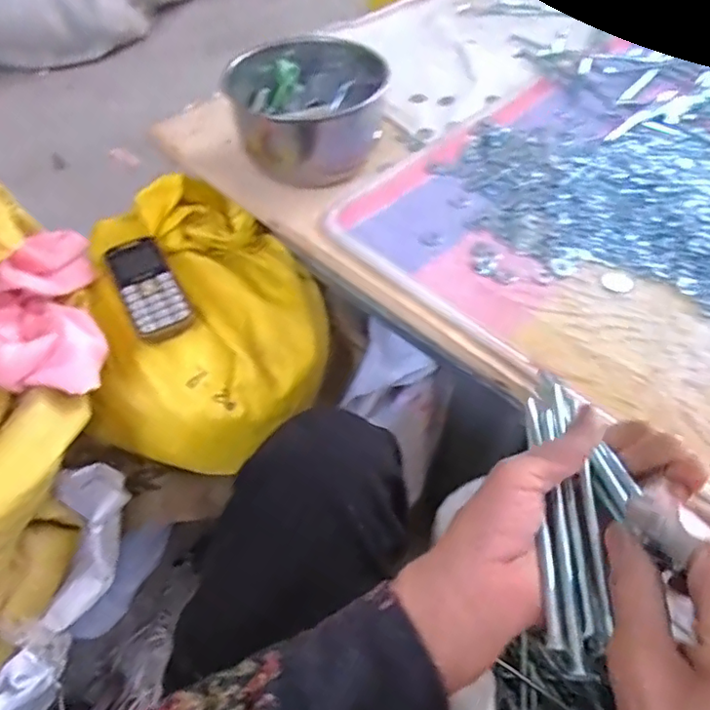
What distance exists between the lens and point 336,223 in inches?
22.45

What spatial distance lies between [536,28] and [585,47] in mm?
91

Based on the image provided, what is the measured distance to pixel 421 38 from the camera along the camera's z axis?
83.4 centimetres

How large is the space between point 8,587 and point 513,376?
490 millimetres

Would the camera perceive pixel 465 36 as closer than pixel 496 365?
No

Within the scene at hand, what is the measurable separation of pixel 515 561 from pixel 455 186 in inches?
16.50

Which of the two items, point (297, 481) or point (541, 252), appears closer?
point (297, 481)

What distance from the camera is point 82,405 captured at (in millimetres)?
514

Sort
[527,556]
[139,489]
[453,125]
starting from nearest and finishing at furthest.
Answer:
1. [527,556]
2. [139,489]
3. [453,125]

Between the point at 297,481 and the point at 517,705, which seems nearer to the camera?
the point at 297,481

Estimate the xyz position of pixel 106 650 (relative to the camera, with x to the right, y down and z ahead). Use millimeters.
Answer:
(-346, 412, 807)

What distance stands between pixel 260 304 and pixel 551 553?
416 millimetres

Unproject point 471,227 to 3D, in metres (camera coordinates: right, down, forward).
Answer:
(0.114, -0.125, 0.568)

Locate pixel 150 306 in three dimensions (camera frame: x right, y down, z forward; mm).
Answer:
(-201, -47, 569)

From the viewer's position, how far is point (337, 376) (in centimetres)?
70.2

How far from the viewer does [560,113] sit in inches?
27.46

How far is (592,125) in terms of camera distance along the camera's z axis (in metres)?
0.682

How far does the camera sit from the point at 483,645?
293mm

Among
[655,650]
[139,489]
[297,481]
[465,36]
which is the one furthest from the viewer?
[465,36]

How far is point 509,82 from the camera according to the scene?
74.4 cm

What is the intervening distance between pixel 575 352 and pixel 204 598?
0.344 metres

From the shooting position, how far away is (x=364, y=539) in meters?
0.428

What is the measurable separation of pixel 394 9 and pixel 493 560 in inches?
34.88
